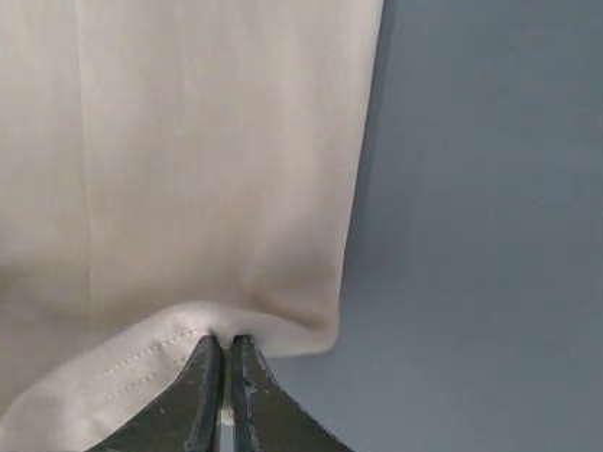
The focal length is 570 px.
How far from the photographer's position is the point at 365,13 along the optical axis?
0.590 ft

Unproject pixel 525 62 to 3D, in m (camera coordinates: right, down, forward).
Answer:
(0.066, -0.048, 0.178)

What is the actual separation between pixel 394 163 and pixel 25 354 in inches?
5.93

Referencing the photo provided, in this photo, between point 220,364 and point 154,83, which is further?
point 154,83

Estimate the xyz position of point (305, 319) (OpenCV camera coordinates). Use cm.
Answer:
(0.1, 3.3, 20.0)

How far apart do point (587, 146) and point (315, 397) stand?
123 millimetres

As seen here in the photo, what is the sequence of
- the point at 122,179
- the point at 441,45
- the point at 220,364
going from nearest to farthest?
the point at 220,364 → the point at 441,45 → the point at 122,179

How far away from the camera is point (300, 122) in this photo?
18.8 cm

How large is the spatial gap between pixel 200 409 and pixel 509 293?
0.434ft

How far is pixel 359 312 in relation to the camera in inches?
7.97

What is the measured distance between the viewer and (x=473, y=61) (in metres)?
0.180

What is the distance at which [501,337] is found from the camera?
196 millimetres

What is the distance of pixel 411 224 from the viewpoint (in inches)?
7.60

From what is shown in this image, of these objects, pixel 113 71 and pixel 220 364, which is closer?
pixel 220 364

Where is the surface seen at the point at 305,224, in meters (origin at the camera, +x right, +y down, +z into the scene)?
(0.001, 0.000, 0.194)

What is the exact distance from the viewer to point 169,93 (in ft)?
0.633

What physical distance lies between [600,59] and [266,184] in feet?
0.343

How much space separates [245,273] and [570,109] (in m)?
0.113

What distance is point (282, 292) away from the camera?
19.8 cm

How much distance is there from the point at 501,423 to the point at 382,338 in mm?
51

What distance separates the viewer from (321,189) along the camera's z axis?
191 millimetres

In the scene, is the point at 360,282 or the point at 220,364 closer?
the point at 220,364

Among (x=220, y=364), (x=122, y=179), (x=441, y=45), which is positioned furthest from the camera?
(x=122, y=179)
